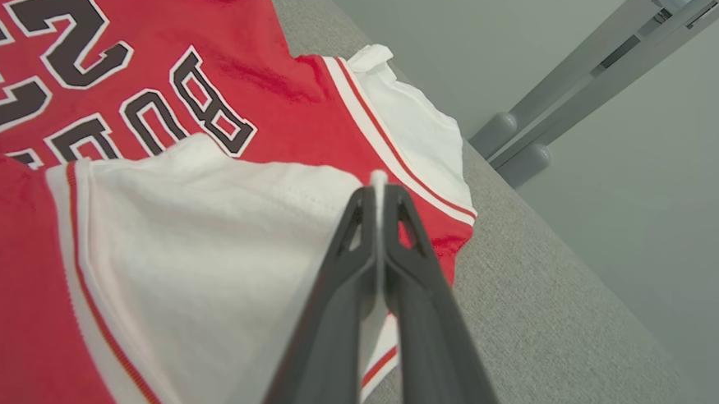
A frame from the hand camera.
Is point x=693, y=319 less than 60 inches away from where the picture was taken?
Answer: yep
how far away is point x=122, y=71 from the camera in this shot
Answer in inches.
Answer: 8.2 inches
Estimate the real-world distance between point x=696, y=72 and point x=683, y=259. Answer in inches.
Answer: 10.3 inches
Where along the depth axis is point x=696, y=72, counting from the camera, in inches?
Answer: 16.9 inches
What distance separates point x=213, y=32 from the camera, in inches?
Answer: 9.7 inches
